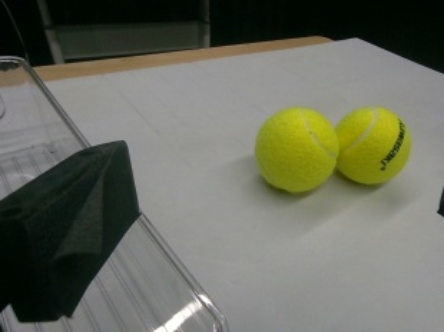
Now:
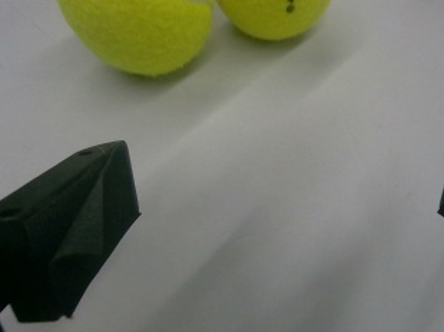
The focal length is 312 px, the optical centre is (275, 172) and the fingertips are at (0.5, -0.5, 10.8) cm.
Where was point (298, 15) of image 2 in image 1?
[386, 172]
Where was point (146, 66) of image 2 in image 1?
[289, 185]
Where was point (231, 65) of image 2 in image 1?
[334, 194]
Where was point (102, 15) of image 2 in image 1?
[271, 147]
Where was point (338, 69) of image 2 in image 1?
[406, 208]
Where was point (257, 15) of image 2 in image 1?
[361, 168]
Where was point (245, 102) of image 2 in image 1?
[345, 219]
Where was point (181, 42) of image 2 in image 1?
[314, 174]
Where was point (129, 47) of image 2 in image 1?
[283, 171]
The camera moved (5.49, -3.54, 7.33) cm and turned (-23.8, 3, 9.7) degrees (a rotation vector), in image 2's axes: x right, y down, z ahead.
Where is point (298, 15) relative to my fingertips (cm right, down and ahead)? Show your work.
Same point in image 1: (386, 172)
Lens distortion: small
With the camera's turn undone = (386, 172) rotated by (23.8, -3, -9.7) degrees = (365, 16)
Parallax in x = 365 - 298 = 67 px
Pixels from centre = 365 - 275 = 90 px
Depth = (focal length * move right - pixels from centre * move ahead) / parallax = (312 * 5.49 - 90 * 7.33) / 67 = (1712.88 - 659.7) / 67 = 1053.18 / 67 = 15.7 cm
Right of the camera = (x - centre x) * depth / focal length = (298 - 275) * 15.7 / 312 = 1.2 cm
Down from the camera = (y - centre y) * depth / focal length = (15 - 172) * 15.7 / 312 = -7.9 cm
Offset = (right, down, depth) - fingertips = (1.2, -7.9, 15.7) - (0.5, -0.5, 10.8) = (0.7, -7.4, 4.9) cm
Between the fingers? no
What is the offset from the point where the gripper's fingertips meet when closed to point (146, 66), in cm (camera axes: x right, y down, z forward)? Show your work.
Same point in image 1: (289, 185)
Lens distortion: small
With the camera's turn undone = (289, 185) rotated by (23.8, -3, -9.7) degrees = (263, 49)
Parallax in x = 263 - 146 = 117 px
Pixels from centre = 263 - 275 = -12 px
Depth = (focal length * move right - pixels from centre * move ahead) / parallax = (312 * 5.49 - (-12) * 7.33) / 117 = (1712.88 - (-87.96)) / 117 = 1800.84 / 117 = 15.4 cm
Right of the camera = (x - centre x) * depth / focal length = (146 - 275) * 15.4 / 312 = -6.4 cm
Down from the camera = (y - centre y) * depth / focal length = (66 - 172) * 15.4 / 312 = -5.2 cm
Offset = (right, down, depth) - fingertips = (-6.4, -5.2, 15.4) - (0.5, -0.5, 10.8) = (-6.9, -4.7, 4.6) cm
Between the fingers? no
